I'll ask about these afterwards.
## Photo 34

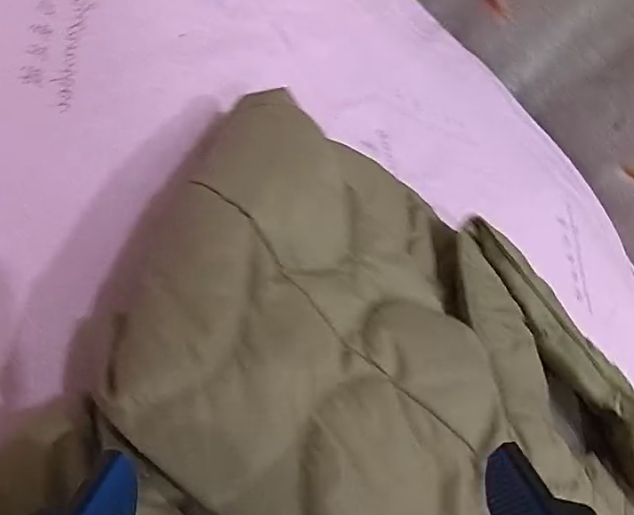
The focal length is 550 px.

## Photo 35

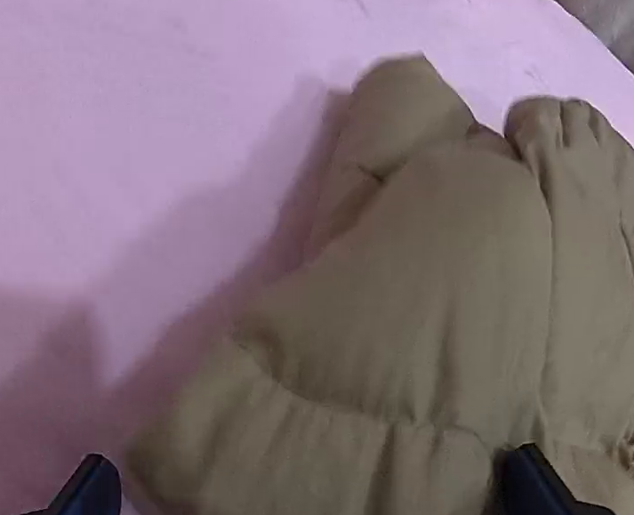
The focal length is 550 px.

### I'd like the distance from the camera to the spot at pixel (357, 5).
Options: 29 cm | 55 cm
29 cm

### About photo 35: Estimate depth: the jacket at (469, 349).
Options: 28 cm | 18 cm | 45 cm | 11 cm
11 cm

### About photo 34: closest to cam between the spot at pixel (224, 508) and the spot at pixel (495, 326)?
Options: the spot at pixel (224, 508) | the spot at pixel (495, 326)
the spot at pixel (224, 508)

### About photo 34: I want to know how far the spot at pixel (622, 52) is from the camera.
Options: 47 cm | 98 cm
47 cm

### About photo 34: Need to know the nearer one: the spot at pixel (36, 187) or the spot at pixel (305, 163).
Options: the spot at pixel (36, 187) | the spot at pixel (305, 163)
the spot at pixel (36, 187)

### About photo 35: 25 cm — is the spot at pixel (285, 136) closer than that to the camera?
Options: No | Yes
Yes

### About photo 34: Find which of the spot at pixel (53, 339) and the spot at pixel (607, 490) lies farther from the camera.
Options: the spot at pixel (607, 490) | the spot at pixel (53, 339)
the spot at pixel (607, 490)

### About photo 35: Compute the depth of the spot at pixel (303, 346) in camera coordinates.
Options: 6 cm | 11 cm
11 cm

